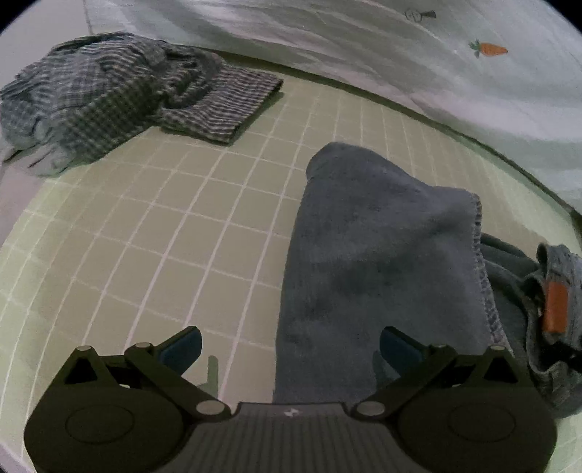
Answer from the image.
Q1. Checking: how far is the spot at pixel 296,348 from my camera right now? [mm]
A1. The camera is 155 millimetres from the spot at pixel 296,348.

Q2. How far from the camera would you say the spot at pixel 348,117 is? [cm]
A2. Somewhere near 34.7 centimetres.

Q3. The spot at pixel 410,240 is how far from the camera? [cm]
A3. It's about 17.8 centimetres away.

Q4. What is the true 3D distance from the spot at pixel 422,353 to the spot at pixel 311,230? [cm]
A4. Around 11.3 centimetres, point to point.

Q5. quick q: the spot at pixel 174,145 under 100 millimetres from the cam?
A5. no

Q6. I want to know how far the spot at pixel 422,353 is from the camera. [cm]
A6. 9.1 centimetres from the camera.

